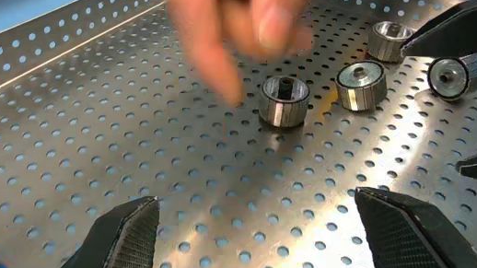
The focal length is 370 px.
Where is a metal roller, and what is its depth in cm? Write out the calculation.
Position in the image: (361, 82)
Opposite edges: (338, 90), (386, 82)
Apparent size = √((386 - 338)² + (90 - 82)²) = 49 px
Real size ≈ 3.6 cm
Distance from the camera = focal length · real size / apparent size = 370 · 3.6 / 49 = 27.2 cm
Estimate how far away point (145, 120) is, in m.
0.276
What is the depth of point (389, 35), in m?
0.333
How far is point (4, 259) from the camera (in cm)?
20.5
